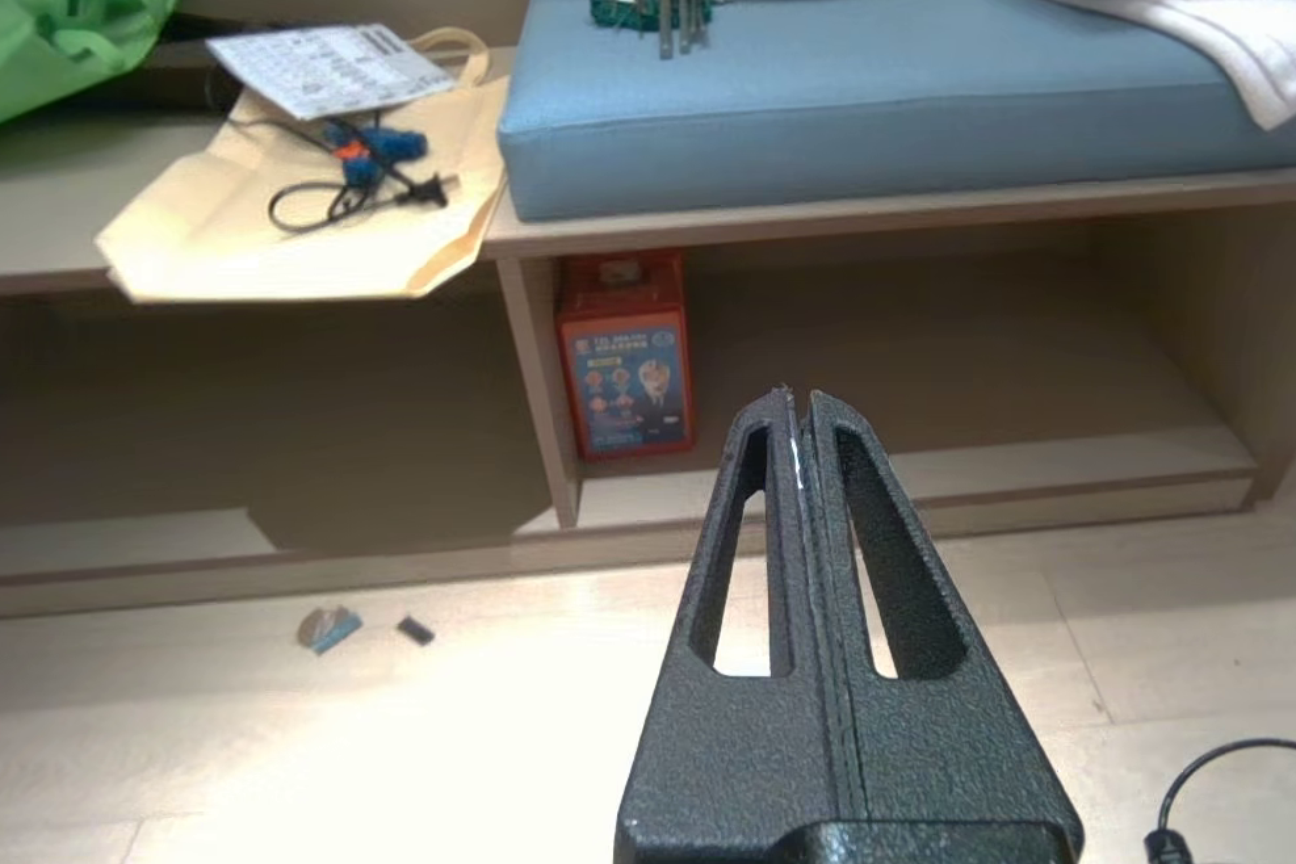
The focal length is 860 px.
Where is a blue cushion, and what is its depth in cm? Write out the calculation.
Location: (881, 83)
Endpoints: (508, 101), (1199, 53)
Size in the image = √((1199 − 508)² + (101 − 53)²) = 693 px
Real size ≈ 56.7 cm
Depth = focal length × real size ÷ size in the image = 860 × 56.7 ÷ 693 = 70.4 cm
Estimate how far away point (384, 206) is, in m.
0.726
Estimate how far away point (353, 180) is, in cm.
74.6
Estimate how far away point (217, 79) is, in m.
0.903
